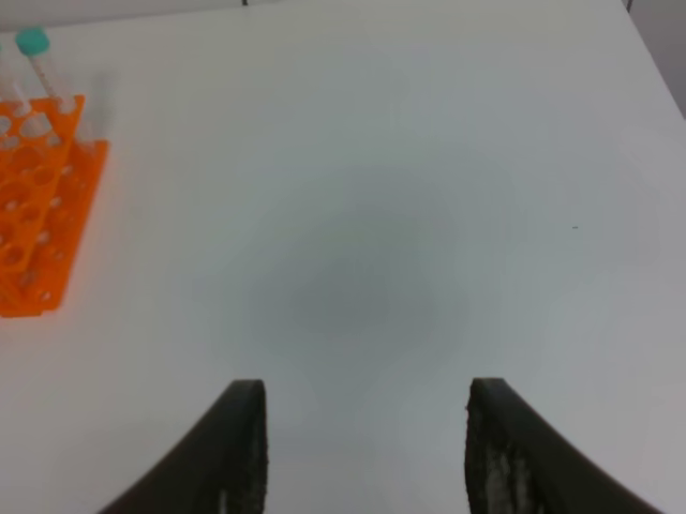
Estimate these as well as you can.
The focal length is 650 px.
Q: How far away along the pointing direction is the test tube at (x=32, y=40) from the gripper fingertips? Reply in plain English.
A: Depth-wise, along the approach, the test tube at (x=32, y=40) lies in front of the fingers by 37.9 centimeters.
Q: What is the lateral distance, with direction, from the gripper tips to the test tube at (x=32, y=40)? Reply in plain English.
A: The left/right displacement of the test tube at (x=32, y=40) relative to the tool tip is 20.5 centimeters to the left.
